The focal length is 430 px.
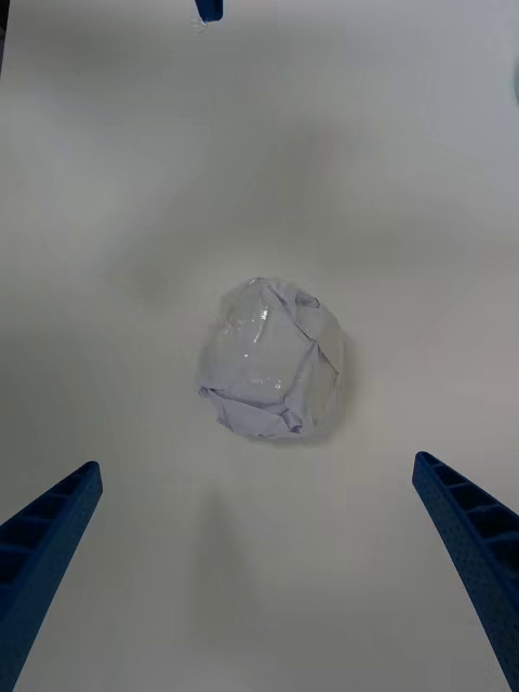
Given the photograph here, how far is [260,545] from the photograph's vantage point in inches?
8.73

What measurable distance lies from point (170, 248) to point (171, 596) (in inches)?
8.09

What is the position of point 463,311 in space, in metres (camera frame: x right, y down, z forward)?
(0.126, -0.023, 0.256)

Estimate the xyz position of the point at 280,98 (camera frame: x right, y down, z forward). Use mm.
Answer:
(19, -189, 319)

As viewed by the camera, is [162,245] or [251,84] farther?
[251,84]

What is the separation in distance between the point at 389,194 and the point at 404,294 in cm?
7.5

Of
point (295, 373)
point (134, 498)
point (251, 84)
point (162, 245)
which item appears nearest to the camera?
point (295, 373)

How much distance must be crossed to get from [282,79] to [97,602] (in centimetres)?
37.1

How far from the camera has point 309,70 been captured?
0.326 meters

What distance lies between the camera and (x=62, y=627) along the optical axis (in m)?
0.215

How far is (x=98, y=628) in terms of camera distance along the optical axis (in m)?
0.214

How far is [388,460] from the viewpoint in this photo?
0.232 meters

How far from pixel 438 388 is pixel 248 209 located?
16.7 cm

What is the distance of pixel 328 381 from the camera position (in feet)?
0.654

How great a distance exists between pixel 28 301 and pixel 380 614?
275 millimetres

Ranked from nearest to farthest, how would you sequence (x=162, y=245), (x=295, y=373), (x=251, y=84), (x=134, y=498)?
(x=295, y=373) → (x=134, y=498) → (x=162, y=245) → (x=251, y=84)

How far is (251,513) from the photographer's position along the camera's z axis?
8.94 inches

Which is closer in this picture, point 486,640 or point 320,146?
point 486,640

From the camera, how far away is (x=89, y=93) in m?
0.333

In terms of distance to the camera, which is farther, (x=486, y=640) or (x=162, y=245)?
(x=162, y=245)

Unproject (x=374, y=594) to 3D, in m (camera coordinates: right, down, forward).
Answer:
(0.060, 0.123, 0.211)

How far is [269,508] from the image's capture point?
0.227 meters

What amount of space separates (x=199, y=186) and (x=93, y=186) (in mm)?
77
